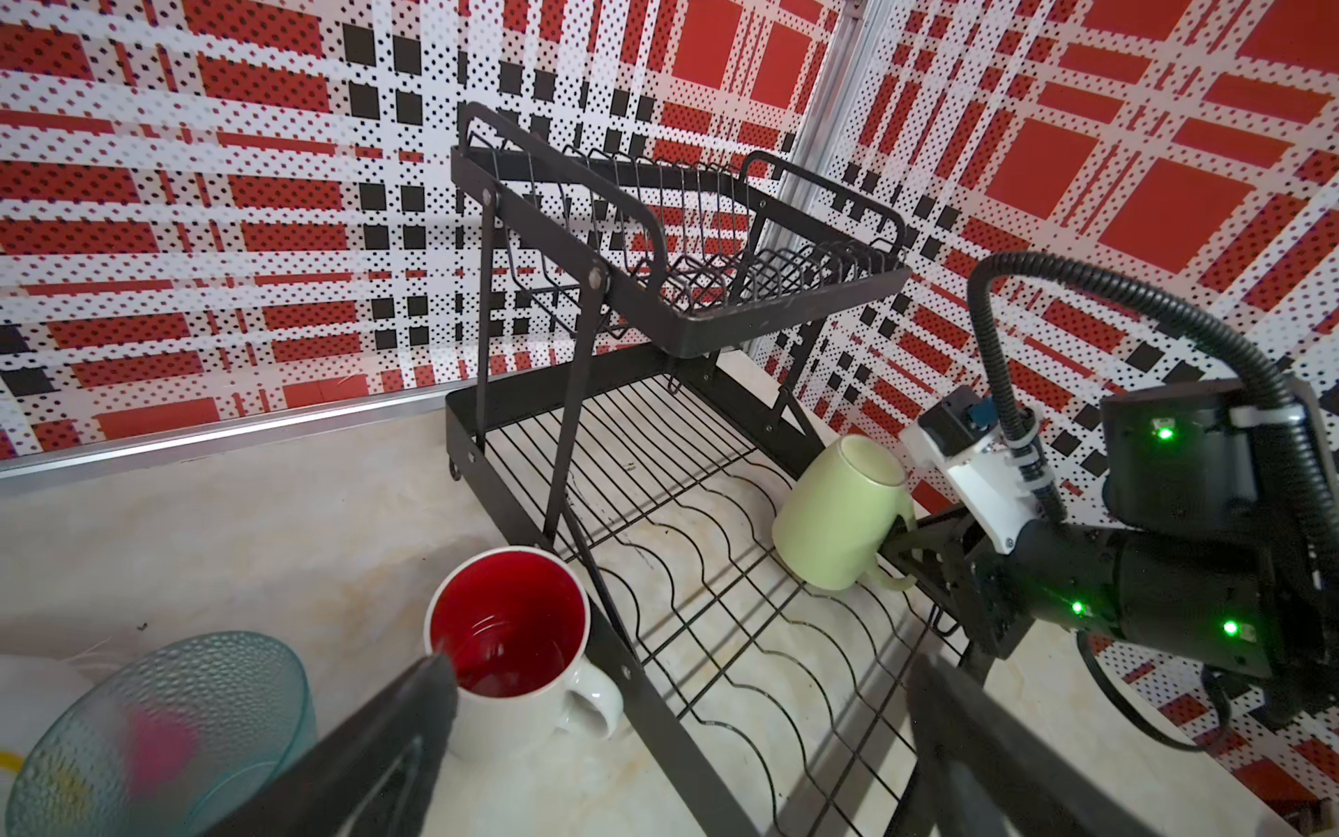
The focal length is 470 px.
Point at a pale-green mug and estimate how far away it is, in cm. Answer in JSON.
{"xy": [848, 501], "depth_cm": 36.0}
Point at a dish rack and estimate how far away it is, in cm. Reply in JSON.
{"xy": [625, 460], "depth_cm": 47.8}
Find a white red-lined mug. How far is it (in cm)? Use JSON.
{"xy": [509, 608], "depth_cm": 30.1}
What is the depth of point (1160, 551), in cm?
23.8
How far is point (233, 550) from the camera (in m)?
0.318
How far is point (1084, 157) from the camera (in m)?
0.445
